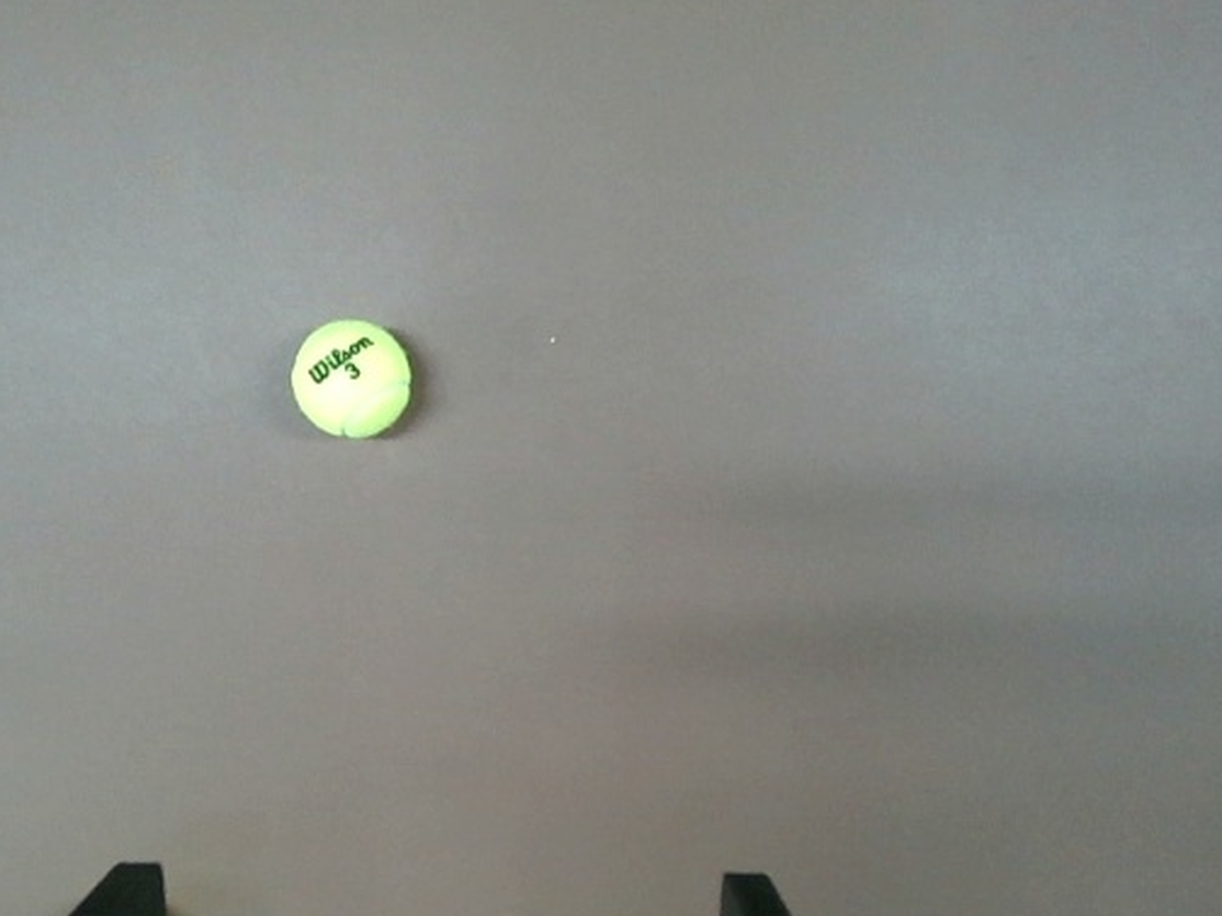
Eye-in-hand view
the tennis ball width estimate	3in
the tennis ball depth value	21in
